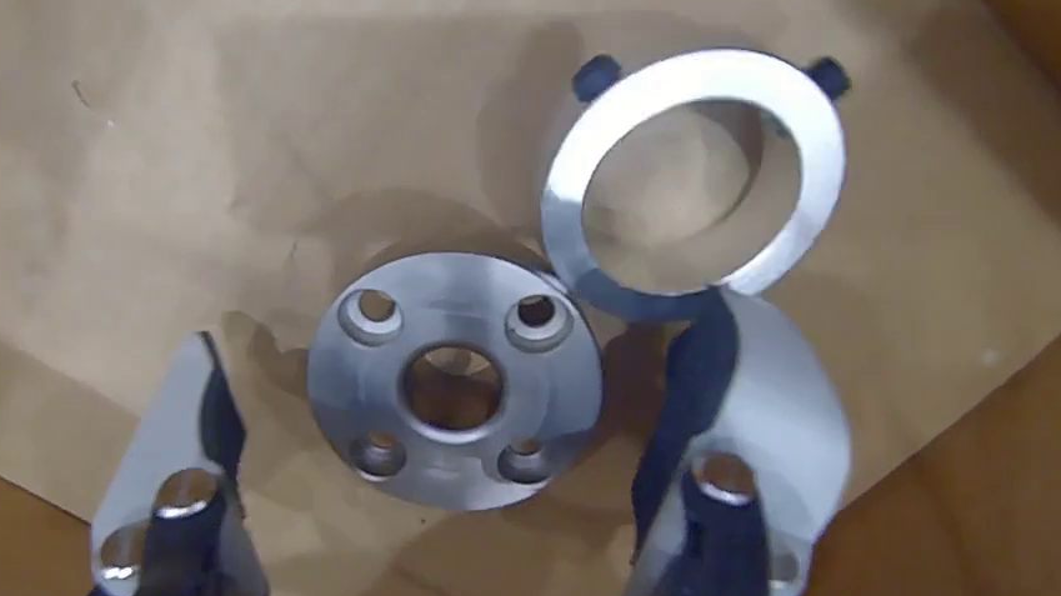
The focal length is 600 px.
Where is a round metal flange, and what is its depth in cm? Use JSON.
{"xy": [456, 375], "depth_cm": 12.7}
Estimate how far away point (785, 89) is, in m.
0.093
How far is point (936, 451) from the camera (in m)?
0.136
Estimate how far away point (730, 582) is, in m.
0.070
